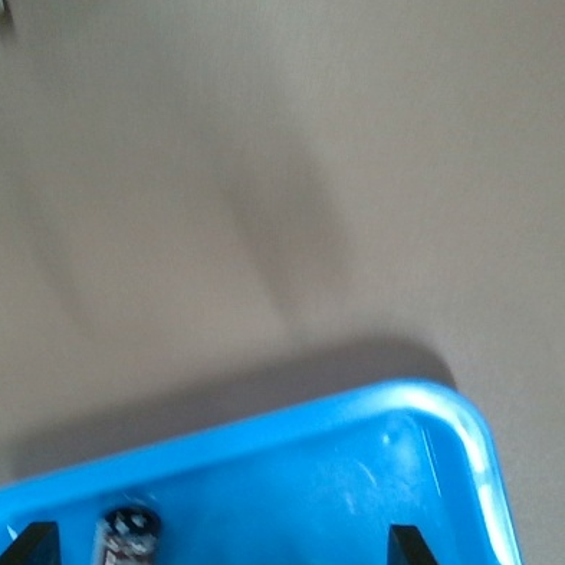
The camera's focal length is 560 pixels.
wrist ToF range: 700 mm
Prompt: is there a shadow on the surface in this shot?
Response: Yes, there is.

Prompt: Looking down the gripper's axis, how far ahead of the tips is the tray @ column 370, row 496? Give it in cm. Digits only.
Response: 10.0

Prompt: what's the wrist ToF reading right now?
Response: The wrist ToF reads 700 mm.

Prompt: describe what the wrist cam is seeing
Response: Part of a glossy blue plastic tray on a plain greyish-beige surface, with a small dark cylindrical part in it and black gripper tips at the bottom edge.

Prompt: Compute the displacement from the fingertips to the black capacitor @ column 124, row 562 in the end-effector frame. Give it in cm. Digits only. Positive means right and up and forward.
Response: [-5.1, -4.5, 8.5]

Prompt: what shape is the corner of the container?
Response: Rounded

